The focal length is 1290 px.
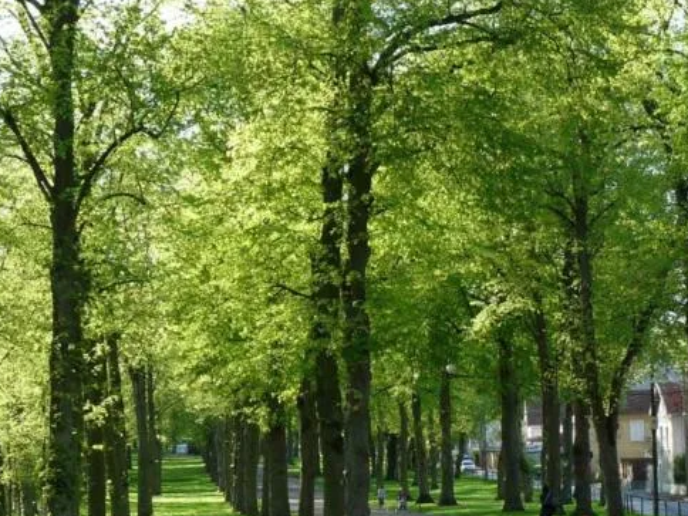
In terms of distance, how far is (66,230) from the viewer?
73.0ft

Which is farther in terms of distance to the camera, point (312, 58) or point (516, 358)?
point (516, 358)

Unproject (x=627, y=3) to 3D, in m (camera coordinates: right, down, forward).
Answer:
(5.48, -4.91, 24.78)

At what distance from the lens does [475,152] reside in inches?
928

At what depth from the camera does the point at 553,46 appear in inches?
938

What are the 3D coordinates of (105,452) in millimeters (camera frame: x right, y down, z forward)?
(-6946, 5681, 37666)

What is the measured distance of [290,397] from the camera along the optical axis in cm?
3461

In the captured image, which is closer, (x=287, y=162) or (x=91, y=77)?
(x=91, y=77)

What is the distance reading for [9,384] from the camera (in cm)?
5331

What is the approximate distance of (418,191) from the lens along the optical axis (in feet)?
82.4

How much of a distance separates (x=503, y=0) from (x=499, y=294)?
66.7 feet

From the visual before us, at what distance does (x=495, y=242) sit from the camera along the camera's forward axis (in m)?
34.0

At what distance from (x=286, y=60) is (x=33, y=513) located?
61.7 meters

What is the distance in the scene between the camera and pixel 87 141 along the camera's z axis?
23708mm

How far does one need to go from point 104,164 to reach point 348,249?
4.95 metres

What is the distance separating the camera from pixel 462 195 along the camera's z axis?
82.4ft

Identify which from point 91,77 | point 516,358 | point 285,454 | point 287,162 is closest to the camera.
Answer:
point 91,77

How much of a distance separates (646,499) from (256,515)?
34850mm

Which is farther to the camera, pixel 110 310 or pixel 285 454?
pixel 285 454

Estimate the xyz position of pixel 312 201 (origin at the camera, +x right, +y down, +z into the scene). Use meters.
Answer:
(-0.69, -1.22, 27.64)

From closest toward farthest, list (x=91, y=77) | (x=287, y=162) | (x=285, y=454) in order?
1. (x=91, y=77)
2. (x=287, y=162)
3. (x=285, y=454)

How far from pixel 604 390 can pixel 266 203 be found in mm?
25898

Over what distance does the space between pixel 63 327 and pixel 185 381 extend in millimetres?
26222
